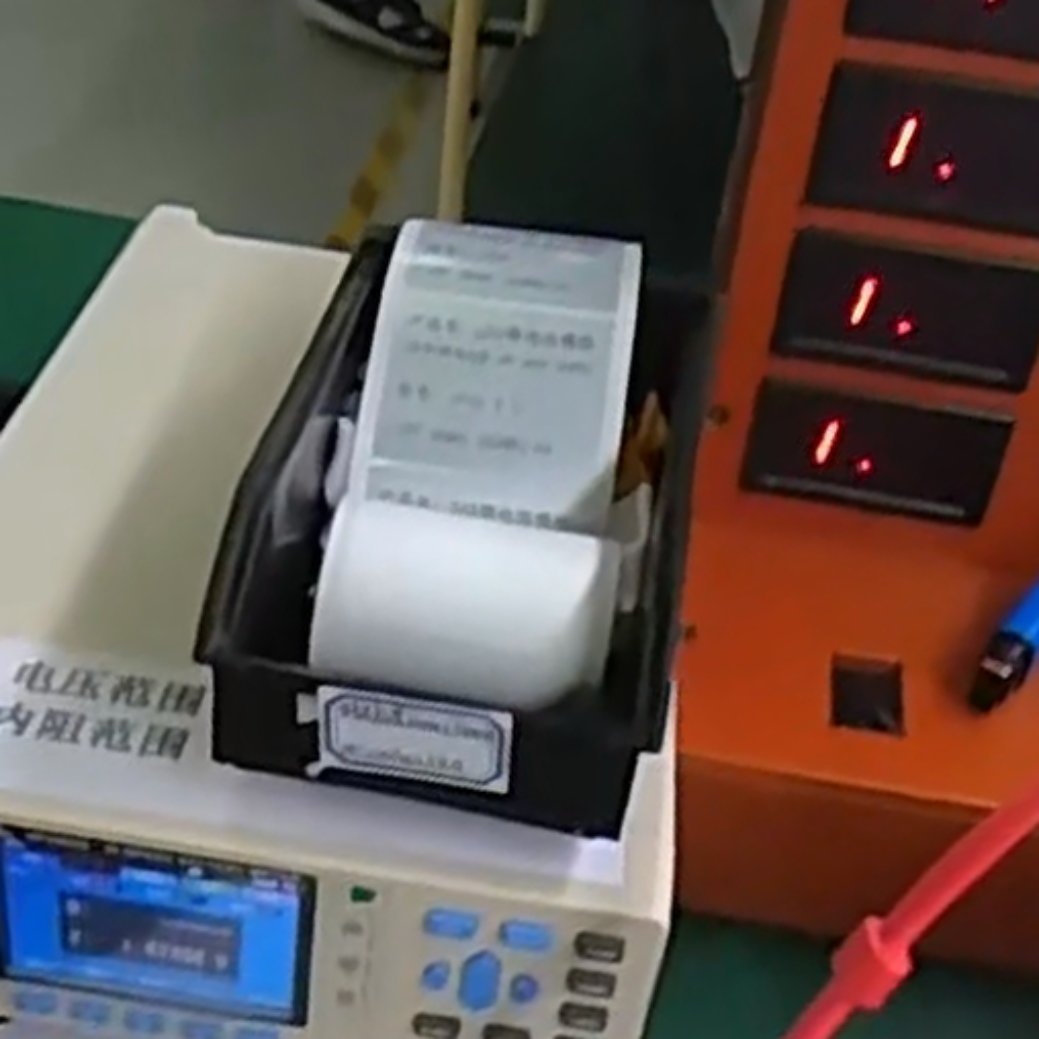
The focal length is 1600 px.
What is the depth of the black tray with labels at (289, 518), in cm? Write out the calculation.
Opposite edges: (645, 276), (536, 826)
Real size: about 14.6 cm
Size in pixels = sqrt((645 - 536)^2 + (826 - 276)^2) = 561 px
Distance from the camera = focal length * real size / size in pixels = 1600 * 14.6 / 561 = 41.6 cm
